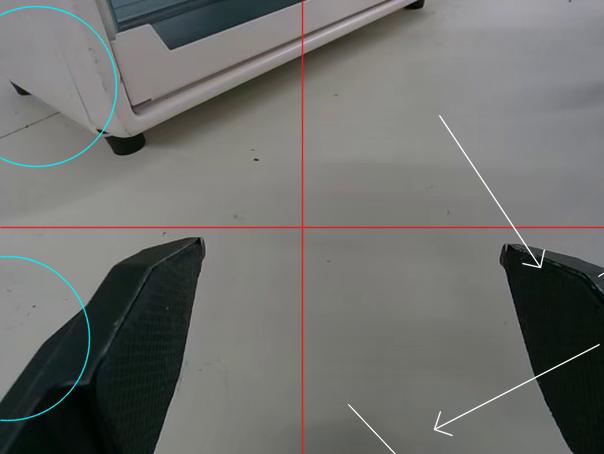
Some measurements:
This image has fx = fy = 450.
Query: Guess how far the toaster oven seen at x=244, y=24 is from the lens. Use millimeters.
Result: 245 mm
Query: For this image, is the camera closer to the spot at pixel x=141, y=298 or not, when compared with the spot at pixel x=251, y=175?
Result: yes
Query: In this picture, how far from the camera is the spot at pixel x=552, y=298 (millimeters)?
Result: 79 mm
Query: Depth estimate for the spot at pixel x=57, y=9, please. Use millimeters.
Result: 194 mm
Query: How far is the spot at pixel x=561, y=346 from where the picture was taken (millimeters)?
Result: 76 mm
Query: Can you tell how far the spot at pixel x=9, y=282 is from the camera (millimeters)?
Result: 185 mm
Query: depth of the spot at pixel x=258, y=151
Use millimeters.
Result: 248 mm
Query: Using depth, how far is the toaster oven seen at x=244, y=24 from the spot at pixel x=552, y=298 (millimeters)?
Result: 221 mm
